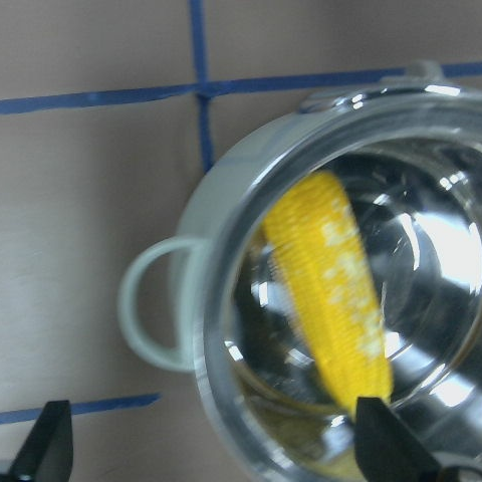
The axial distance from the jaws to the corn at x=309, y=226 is 11.1 cm.
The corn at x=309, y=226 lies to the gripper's right.
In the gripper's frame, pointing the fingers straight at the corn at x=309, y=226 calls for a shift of 6.4 cm right and 5.5 cm up.
